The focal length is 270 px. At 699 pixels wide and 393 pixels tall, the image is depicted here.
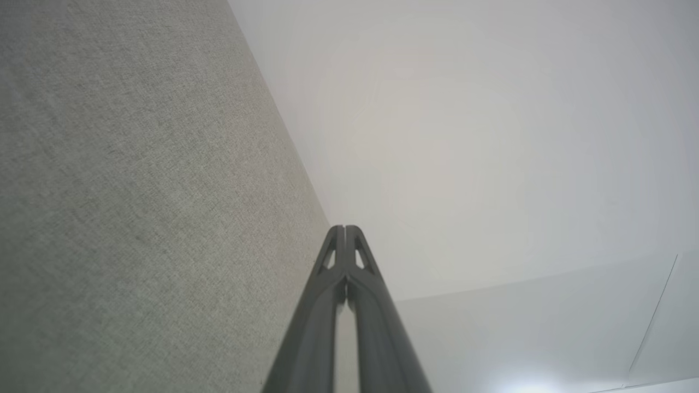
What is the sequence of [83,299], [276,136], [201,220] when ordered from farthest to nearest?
[276,136], [201,220], [83,299]

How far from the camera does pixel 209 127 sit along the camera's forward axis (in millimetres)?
233

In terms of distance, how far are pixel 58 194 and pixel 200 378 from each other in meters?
0.136

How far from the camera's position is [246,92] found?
0.315 meters

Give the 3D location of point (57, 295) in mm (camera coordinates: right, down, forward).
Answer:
(-133, 49, 115)

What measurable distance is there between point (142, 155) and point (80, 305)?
9.0 cm

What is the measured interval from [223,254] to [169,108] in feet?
0.386

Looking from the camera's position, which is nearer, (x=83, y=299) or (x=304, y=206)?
(x=83, y=299)

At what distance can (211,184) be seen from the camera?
21.7cm

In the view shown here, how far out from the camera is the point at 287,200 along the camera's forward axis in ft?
1.084

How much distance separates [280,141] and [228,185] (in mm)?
147

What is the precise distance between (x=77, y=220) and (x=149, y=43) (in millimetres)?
143

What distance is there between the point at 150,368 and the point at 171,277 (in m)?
0.050

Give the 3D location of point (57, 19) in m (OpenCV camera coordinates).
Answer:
(-0.164, -0.096, 0.138)

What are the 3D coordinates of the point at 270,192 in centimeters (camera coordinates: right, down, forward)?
(-8.5, 0.4, 29.6)

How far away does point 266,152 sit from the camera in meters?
0.316

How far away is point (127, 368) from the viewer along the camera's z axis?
0.438 ft

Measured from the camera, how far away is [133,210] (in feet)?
0.510

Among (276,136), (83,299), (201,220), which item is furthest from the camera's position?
(276,136)

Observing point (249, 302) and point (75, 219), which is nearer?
point (75, 219)

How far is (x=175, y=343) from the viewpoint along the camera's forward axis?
15.9 cm

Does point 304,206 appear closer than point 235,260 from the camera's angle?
No

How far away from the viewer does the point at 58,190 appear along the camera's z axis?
0.404 feet
